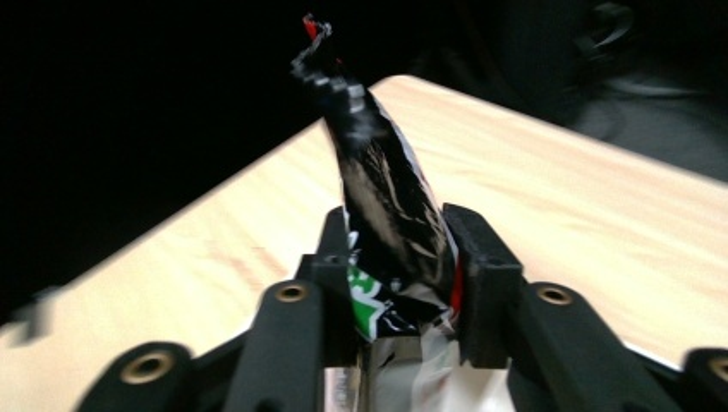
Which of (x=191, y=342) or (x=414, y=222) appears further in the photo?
(x=191, y=342)

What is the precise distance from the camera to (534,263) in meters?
0.301

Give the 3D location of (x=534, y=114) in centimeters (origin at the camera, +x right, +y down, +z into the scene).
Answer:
(58.9, -31.5, 127.8)

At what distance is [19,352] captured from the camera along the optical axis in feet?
1.114

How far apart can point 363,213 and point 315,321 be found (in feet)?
0.078

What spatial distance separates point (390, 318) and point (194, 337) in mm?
296

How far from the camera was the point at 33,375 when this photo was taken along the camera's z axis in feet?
1.054

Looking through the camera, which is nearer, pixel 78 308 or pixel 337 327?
pixel 337 327

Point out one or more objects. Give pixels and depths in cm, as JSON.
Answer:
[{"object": "crumpled bag", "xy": [378, 181], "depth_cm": 7.4}]

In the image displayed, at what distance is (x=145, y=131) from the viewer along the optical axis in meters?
0.602

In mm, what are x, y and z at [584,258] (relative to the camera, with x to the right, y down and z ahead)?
(176, 42, 296)

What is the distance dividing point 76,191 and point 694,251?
0.738 meters

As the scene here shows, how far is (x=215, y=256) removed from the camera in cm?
37.1

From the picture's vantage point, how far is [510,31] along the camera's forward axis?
115.3 cm

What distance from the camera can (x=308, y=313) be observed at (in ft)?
0.211

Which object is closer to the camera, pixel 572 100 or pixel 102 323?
pixel 102 323

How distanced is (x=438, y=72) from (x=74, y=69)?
1.087 m

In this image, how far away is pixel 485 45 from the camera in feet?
4.027
